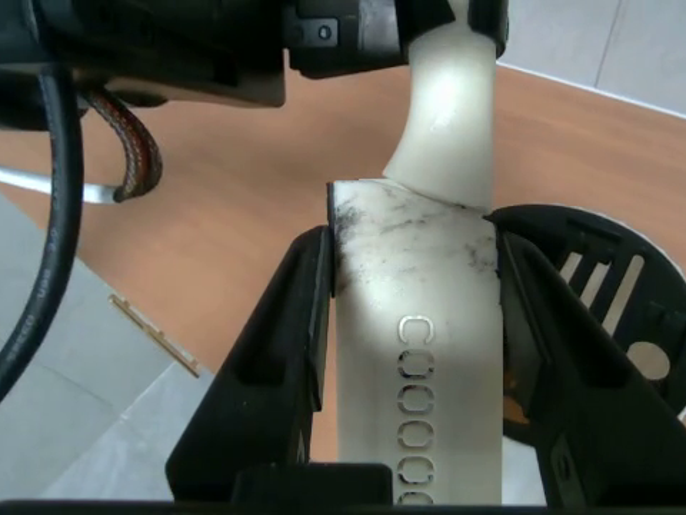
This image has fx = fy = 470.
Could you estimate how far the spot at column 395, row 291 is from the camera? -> 4.6 inches
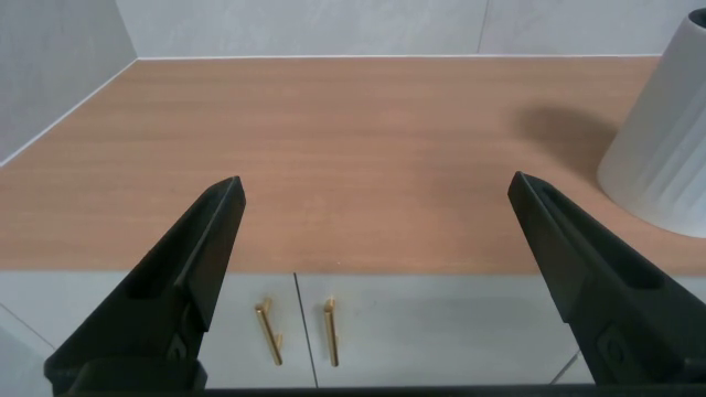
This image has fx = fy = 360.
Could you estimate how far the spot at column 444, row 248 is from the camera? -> 15.9 inches
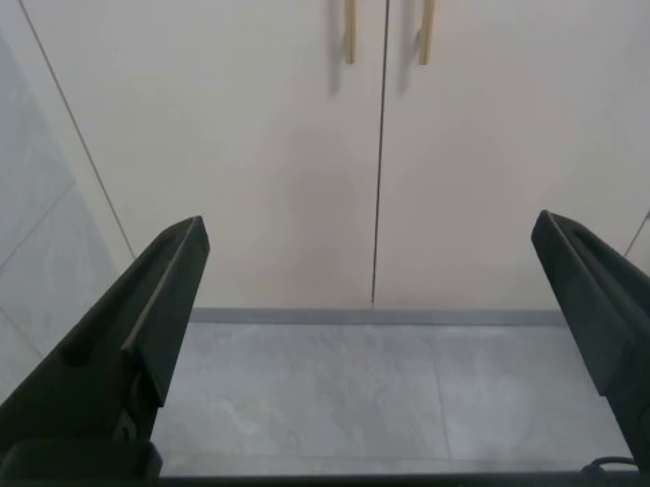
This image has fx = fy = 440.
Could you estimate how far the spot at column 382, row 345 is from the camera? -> 35.5 inches
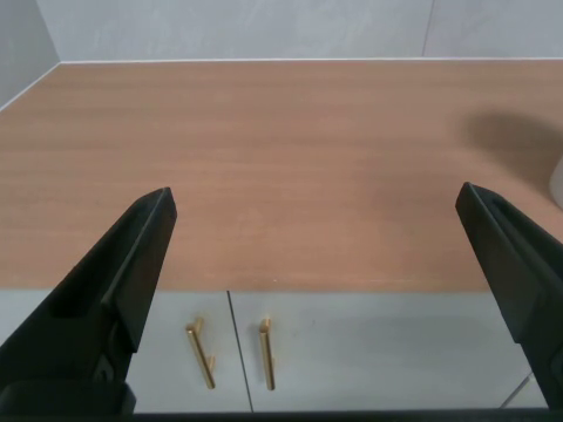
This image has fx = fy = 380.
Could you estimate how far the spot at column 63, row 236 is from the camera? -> 17.6 inches
